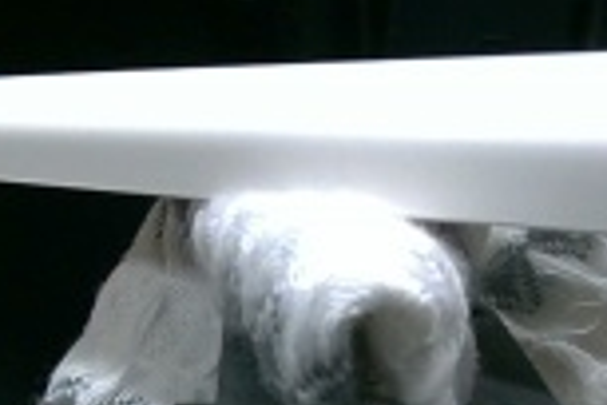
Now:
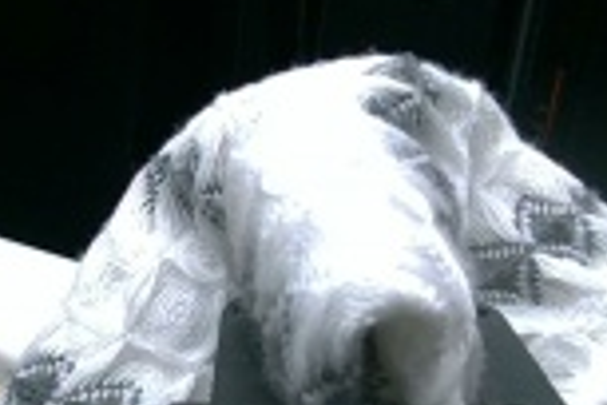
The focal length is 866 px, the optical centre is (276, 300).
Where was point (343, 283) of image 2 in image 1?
moved
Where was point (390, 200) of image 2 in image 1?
moved
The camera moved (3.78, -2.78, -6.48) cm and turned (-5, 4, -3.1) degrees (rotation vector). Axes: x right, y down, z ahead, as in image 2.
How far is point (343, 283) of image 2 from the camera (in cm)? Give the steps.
In image 1: it moved, so can't triangulate
Depth ≈ 7.5 cm
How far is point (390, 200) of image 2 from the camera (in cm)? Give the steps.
In image 1: it moved, so can't triangulate
Depth ≈ 8.3 cm
